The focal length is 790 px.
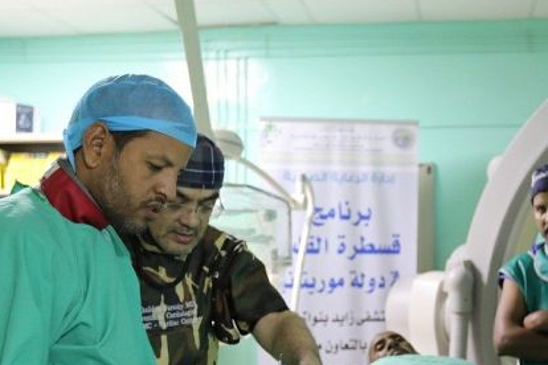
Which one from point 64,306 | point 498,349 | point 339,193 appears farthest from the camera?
point 339,193

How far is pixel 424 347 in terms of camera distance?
336 centimetres

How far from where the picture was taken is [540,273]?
2507mm

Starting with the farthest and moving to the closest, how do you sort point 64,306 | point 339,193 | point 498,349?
1. point 339,193
2. point 498,349
3. point 64,306

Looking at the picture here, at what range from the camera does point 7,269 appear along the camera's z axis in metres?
1.17

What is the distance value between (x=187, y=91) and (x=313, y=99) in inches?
31.0

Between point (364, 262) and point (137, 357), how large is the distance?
3265 millimetres

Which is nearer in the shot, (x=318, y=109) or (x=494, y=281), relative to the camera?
(x=494, y=281)

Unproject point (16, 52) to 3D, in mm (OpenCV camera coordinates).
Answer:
(-1677, -840, 5437)

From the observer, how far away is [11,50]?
17.9 ft

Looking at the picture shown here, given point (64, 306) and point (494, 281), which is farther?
point (494, 281)

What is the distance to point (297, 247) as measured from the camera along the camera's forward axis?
4.50m

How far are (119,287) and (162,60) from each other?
4.03 meters

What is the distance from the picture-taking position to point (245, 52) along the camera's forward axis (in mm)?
5075

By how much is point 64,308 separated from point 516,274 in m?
1.75

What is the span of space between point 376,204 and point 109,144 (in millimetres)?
3175

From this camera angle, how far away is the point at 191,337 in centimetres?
167

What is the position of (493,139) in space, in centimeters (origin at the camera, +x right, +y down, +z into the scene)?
(133, -26, 472)

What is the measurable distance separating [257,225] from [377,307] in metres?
1.82

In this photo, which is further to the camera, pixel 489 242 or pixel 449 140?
pixel 449 140

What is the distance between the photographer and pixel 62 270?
1.23 meters

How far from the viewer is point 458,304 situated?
289 centimetres

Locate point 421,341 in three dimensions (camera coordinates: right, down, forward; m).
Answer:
(0.65, 0.70, 3.38)
